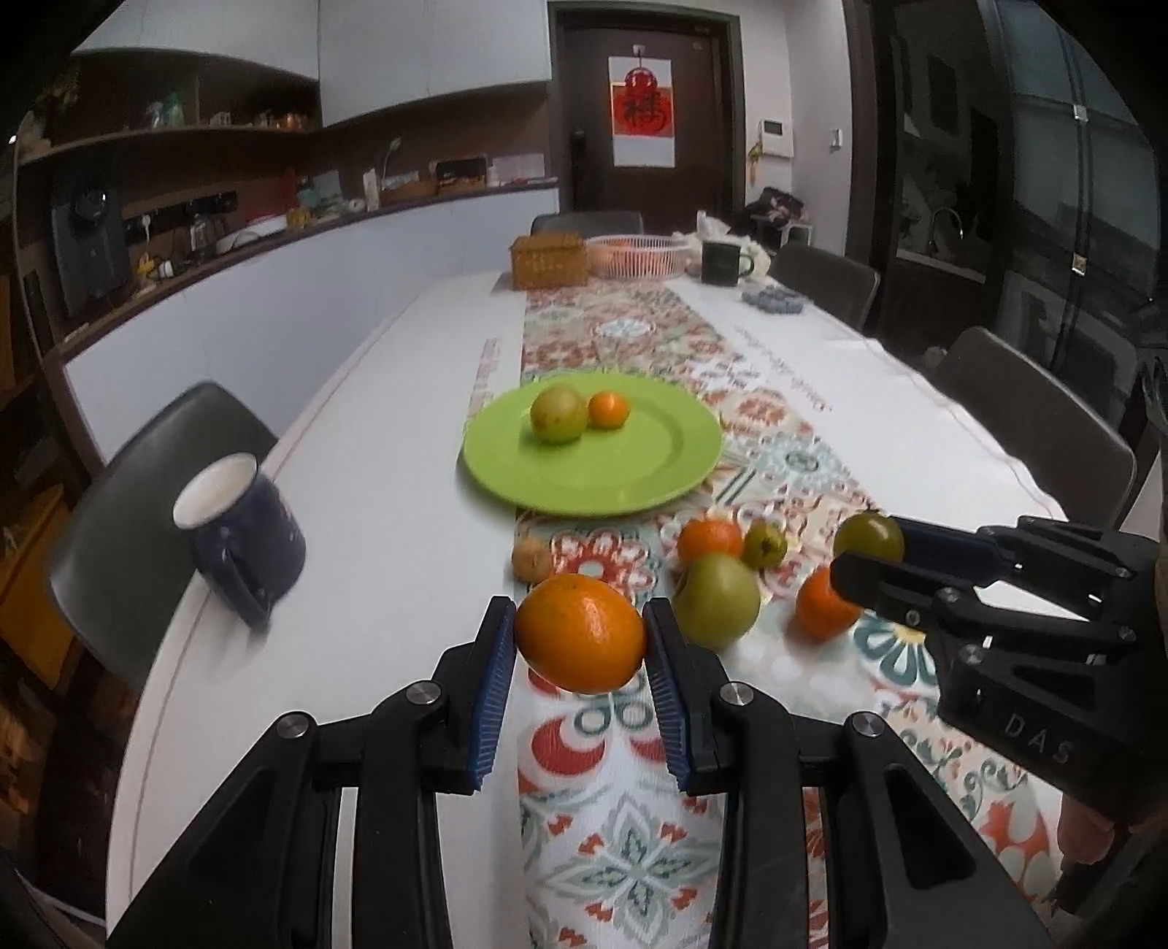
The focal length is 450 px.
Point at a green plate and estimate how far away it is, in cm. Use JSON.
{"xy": [658, 475], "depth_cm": 34.1}
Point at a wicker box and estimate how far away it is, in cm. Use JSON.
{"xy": [550, 260], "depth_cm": 83.6}
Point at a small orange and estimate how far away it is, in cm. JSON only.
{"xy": [608, 409], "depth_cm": 39.1}
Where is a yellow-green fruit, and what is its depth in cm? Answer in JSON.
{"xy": [559, 415], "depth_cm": 36.3}
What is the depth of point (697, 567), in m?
0.22
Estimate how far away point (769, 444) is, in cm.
38.5
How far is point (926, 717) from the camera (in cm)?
17.5
